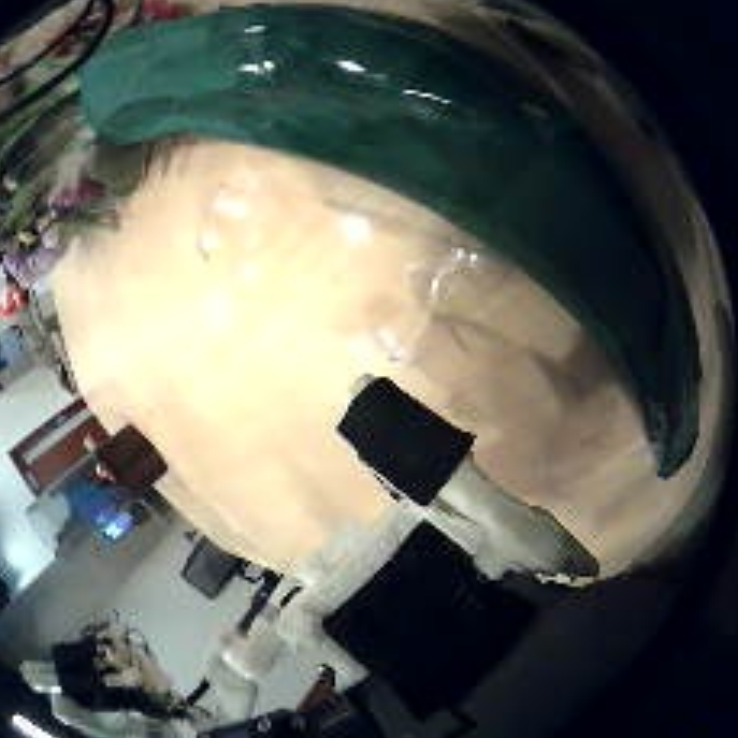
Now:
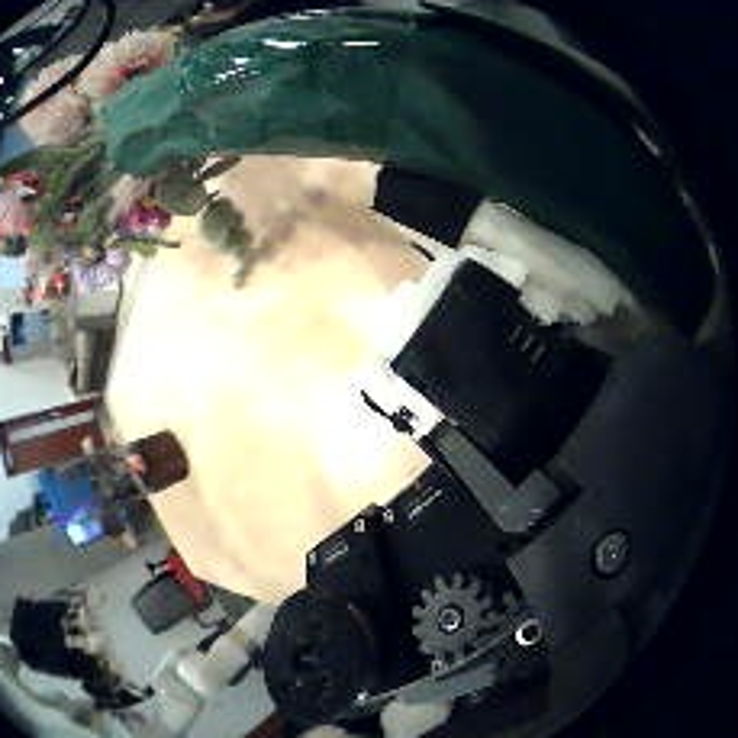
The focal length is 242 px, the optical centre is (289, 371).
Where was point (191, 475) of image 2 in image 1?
[170, 468]
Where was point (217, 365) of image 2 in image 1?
[128, 339]
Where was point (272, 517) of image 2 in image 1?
[264, 515]
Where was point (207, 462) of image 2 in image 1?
[175, 457]
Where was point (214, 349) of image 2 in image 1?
[117, 317]
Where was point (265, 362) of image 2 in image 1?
[170, 317]
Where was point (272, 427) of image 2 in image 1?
[217, 415]
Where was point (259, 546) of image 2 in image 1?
[264, 537]
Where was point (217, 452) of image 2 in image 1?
[178, 447]
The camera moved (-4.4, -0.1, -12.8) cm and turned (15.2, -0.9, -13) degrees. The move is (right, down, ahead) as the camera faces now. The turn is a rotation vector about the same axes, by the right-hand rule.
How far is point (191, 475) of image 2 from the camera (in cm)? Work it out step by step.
Same point in image 1: (170, 468)
Lens distortion: too large to triangulate
Estimated depth ≈ 46.7 cm
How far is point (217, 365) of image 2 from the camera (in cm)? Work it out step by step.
Same point in image 1: (128, 339)
Lens distortion: too large to triangulate
Estimated depth ≈ 34.5 cm
